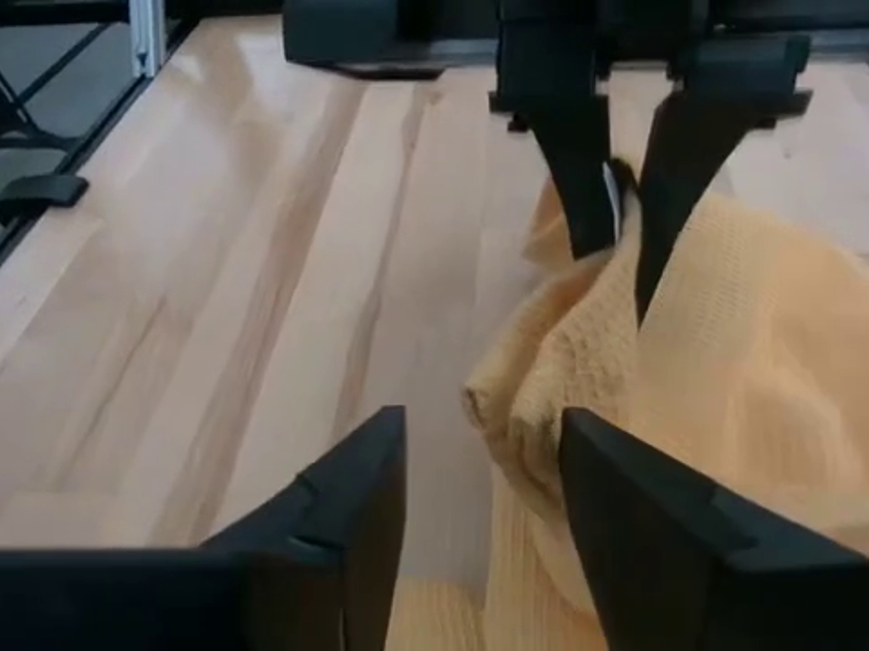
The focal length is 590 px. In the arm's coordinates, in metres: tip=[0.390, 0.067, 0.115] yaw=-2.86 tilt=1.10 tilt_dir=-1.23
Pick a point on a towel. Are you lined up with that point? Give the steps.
Towel: pixel (786, 378)
Spot straight below the gripper: (504, 612)
Offset right in the image ≈ 0.112 m
Offset up in the image ≈ 0.074 m
Image right, in the arm's axes = (cos(yaw), sin(yaw)) = (cos(-2.86), sin(-2.86)) = (-0.961, -0.278)
Image up, in the arm's axes = (-sin(yaw), cos(yaw)) = (0.278, -0.961)
Move = offset right × image right + offset up × image up = 0.112 × (-0.961, -0.278) + 0.074 × (0.278, -0.961) = (-0.087, -0.102) m
Target = tip + move = (0.390, 0.067) + (-0.087, -0.102) = (0.303, -0.035) m
Length of the move = √((-0.087)² + (-0.102)²) = 0.134 m
Lined up (within 0.02 m)? 0.134 ≥ 0.02, so no
